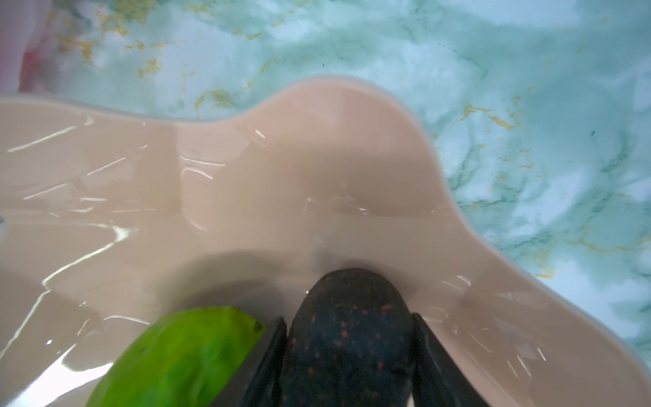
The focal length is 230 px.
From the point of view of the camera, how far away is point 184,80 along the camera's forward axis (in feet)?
0.382

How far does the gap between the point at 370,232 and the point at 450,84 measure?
7.8 centimetres

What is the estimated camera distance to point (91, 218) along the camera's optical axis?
0.315 ft

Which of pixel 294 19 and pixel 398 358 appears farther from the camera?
pixel 294 19

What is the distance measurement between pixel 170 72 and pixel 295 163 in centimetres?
8.3

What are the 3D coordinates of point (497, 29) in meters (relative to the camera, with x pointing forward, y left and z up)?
(0.106, -0.072, 0.074)

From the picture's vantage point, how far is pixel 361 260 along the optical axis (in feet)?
0.336

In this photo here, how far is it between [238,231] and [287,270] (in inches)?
1.05

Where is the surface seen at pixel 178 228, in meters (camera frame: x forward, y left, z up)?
(0.098, 0.072, -0.013)

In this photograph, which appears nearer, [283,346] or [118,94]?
[283,346]

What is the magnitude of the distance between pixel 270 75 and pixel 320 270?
9.3cm

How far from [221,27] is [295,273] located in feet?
0.388

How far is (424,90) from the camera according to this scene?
0.111 m

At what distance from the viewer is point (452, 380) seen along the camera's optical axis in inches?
2.37

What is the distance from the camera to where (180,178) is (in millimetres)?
104

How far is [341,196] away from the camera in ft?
0.335

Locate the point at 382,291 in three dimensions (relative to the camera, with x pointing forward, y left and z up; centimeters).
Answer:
(8.5, -1.5, -3.3)

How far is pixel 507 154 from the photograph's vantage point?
0.376 ft

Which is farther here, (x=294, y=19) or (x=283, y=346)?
(x=294, y=19)

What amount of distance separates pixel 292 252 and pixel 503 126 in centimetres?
11.6

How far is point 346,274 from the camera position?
89 mm
